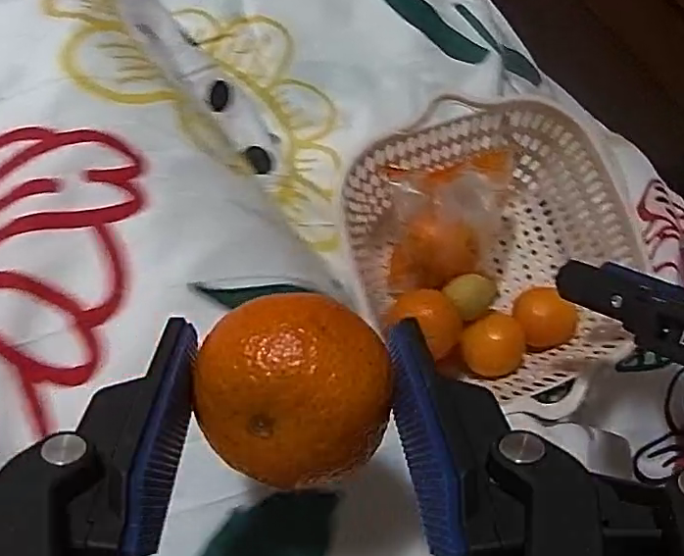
Find the distance between the spot at pixel x=302, y=50 and the camera. Give it in meters. Round it. Answer in JSON.
Answer:
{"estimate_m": 0.41}
Along the viewing direction, how far away is the spot at pixel x=513, y=388? Give it in meters. Round it. Answer in JSON.
Answer:
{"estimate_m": 0.32}
At what distance from the camera does the spot at pixel x=188, y=11 appear? Give it in meters. Round it. Answer in JSON.
Answer:
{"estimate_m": 0.39}
